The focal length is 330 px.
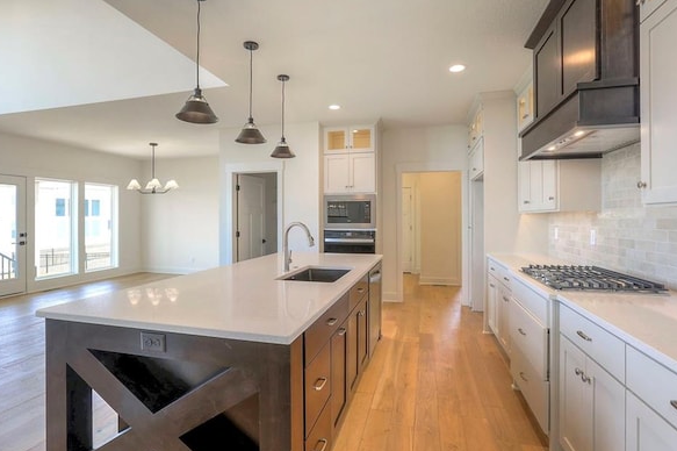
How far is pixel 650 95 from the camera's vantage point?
1444 mm

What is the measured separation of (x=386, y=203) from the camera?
523 centimetres

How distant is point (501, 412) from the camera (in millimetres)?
2277

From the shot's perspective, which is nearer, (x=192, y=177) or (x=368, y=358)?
(x=368, y=358)

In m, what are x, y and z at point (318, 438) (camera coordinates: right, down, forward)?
(-0.09, 0.97, 1.53)

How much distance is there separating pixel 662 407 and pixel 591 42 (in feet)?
5.43

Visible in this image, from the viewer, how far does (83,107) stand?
4.20 meters

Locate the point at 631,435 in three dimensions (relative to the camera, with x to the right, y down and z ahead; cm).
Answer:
(102, 73, 119)

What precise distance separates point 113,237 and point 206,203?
85.5 inches

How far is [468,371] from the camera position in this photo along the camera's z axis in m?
2.87

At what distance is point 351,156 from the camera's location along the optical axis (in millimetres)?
4742

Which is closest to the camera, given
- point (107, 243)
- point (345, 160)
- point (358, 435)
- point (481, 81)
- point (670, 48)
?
point (670, 48)

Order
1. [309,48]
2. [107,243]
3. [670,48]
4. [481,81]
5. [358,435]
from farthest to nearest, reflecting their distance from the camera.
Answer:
[107,243] > [481,81] > [309,48] > [358,435] > [670,48]

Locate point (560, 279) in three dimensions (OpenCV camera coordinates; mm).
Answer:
(1329, 322, 2008)

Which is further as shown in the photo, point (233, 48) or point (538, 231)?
point (538, 231)

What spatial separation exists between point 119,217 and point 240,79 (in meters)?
5.80

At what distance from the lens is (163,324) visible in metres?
1.30

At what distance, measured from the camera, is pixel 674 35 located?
1.30 meters

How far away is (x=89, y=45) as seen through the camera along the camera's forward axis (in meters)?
3.93

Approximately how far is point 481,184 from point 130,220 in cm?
749

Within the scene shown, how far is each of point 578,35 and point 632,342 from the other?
1.64m

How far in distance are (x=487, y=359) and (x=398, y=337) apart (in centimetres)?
91

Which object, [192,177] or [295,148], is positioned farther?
[192,177]
